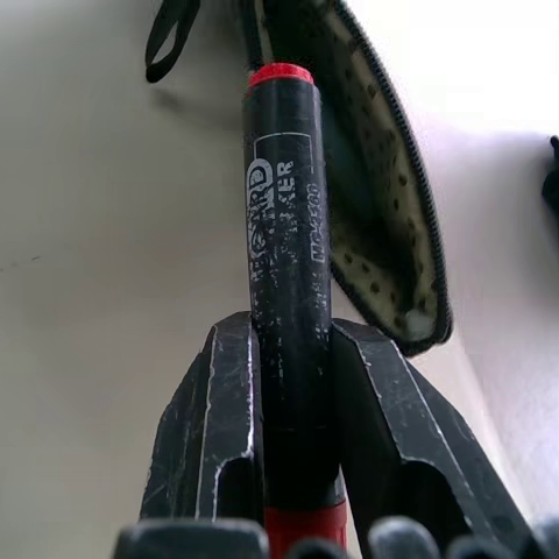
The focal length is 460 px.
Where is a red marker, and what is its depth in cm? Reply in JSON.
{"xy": [287, 268], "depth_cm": 8.9}
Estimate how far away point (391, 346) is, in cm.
7.8
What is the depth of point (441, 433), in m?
0.060
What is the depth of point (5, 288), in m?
0.156
